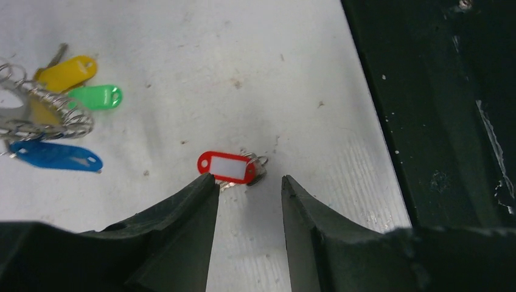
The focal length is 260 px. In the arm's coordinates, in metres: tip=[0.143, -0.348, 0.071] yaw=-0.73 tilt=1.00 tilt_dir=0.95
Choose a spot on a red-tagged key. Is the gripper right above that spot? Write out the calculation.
Red-tagged key: at (226, 165)
Where the gripper would land: (263, 178)
Offset right in the image ≈ -0.031 m
Offset up in the image ≈ 0.010 m
Image right, in the arm's axes = (cos(yaw), sin(yaw)) = (cos(-0.73), sin(-0.73)) = (0.745, -0.667)
Image up, in the arm's axes = (-sin(yaw), cos(yaw)) = (0.667, 0.745)
Move = offset right × image right + offset up × image up = -0.031 × (0.745, -0.667) + 0.010 × (0.667, 0.745) = (-0.016, 0.028) m
Target = tip + move = (0.143, -0.348) + (-0.016, 0.028) = (0.127, -0.320) m
Distance to move = √((-0.016)² + 0.028²) = 0.032 m
Lined up (within 0.02 m)? 0.032 ≥ 0.02, so no
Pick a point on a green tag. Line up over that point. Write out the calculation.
Green tag: at (99, 97)
Where the gripper would land: (263, 178)
Offset right in the image ≈ -0.147 m
Offset up in the image ≈ 0.070 m
Image right, in the arm's axes = (cos(yaw), sin(yaw)) = (cos(-0.73), sin(-0.73)) = (0.745, -0.667)
Image up, in the arm's axes = (-sin(yaw), cos(yaw)) = (0.667, 0.745)
Move = offset right × image right + offset up × image up = -0.147 × (0.745, -0.667) + 0.070 × (0.667, 0.745) = (-0.063, 0.150) m
Target = tip + move = (0.143, -0.348) + (-0.063, 0.150) = (0.080, -0.198) m
Distance to move = √((-0.063)² + 0.150²) = 0.163 m
Lined up before moving (within 0.02 m)? 0.163 ≥ 0.02, so no
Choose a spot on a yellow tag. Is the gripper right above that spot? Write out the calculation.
Yellow tag: at (59, 77)
Where the gripper would land: (263, 178)
Offset right in the image ≈ -0.181 m
Offset up in the image ≈ 0.087 m
Image right, in the arm's axes = (cos(yaw), sin(yaw)) = (cos(-0.73), sin(-0.73)) = (0.745, -0.667)
Image up, in the arm's axes = (-sin(yaw), cos(yaw)) = (0.667, 0.745)
Move = offset right × image right + offset up × image up = -0.181 × (0.745, -0.667) + 0.087 × (0.667, 0.745) = (-0.077, 0.186) m
Target = tip + move = (0.143, -0.348) + (-0.077, 0.186) = (0.066, -0.162) m
Distance to move = √((-0.077)² + 0.186²) = 0.201 m
Lined up (within 0.02 m)? 0.201 ≥ 0.02, so no
